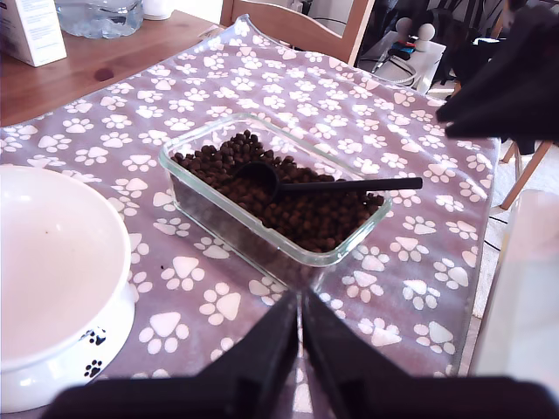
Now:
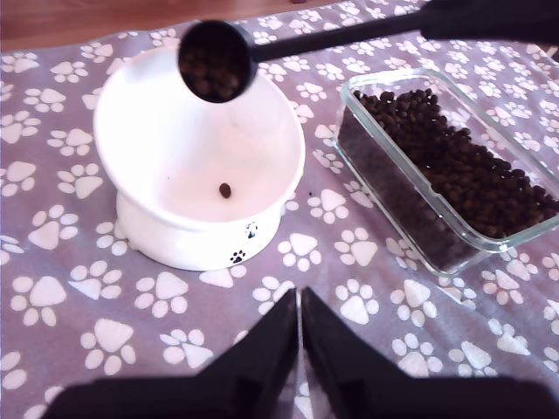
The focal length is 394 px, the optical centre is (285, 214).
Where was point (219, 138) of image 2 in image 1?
[33, 251]
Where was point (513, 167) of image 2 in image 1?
[335, 178]
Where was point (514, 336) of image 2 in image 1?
[384, 328]
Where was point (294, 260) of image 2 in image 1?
[160, 344]
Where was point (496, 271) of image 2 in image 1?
[354, 273]
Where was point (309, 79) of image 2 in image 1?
[134, 151]
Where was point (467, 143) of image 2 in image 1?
[294, 168]
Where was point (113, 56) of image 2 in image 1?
out of view
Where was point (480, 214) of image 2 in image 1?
[321, 229]
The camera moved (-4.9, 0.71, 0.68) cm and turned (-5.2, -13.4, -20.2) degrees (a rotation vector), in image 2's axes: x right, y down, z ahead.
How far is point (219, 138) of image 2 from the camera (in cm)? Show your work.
In image 1: (33, 251)
Lens distortion: small
Without the rotation = (33, 251) rotated by (5.2, 13.4, 20.2) degrees = (154, 149)
Parallax in x = 154 − 219 = -65 px
Pixels from centre = 154 − 285 = -131 px
Depth = (focal length × move right − pixels from centre × move ahead) ÷ parallax = (394 × (-4.9) − (-131) × 0.68) ÷ (-65) = (-1930.6 − (-89.08)) ÷ (-65) = -1841.52 ÷ (-65) = 28.3 cm
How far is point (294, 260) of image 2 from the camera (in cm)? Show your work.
In image 1: (160, 344)
Lens distortion: small
Without the rotation = (160, 344) rotated by (5.2, 13.4, 20.2) degrees = (228, 269)
Parallax in x = 228 − 294 = -66 px
Pixels from centre = 228 − 285 = -57 px
Depth = (focal length × move right − pixels from centre × move ahead) ÷ parallax = (394 × (-4.9) − (-57) × 0.68) ÷ (-66) = (-1930.6 − (-38.76)) ÷ (-66) = -1891.84 ÷ (-66) = 28.7 cm
